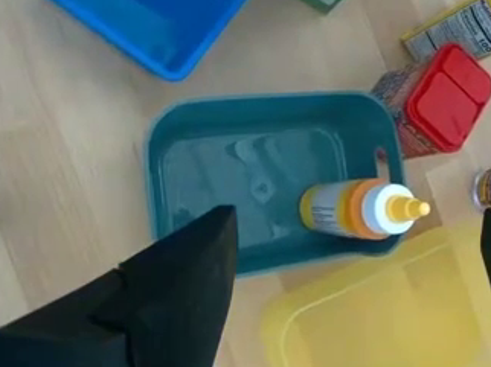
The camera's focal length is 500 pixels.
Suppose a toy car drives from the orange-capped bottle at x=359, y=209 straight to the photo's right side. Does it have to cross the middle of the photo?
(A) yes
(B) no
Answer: B
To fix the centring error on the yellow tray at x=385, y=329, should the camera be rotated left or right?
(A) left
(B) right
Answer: B
